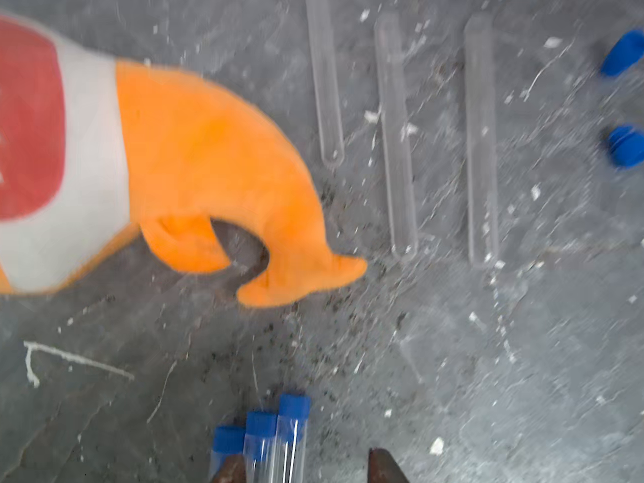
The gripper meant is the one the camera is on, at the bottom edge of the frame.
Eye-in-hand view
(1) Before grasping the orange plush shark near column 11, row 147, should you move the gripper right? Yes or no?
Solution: no
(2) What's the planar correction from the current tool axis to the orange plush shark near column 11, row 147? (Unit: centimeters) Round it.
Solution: left by 11 centimeters, then up by 7 centimeters
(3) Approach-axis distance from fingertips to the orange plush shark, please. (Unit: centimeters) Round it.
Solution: 7 centimeters
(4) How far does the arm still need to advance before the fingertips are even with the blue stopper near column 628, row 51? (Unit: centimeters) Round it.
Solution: 17 centimeters
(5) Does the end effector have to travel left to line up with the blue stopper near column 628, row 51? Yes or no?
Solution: no
